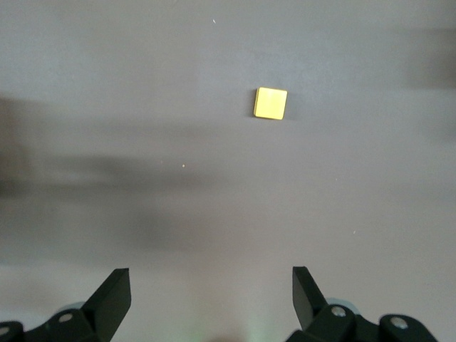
Operator: Robot, is the yellow block at 269,102 under 500 millimeters from your finger tips?
Robot: yes
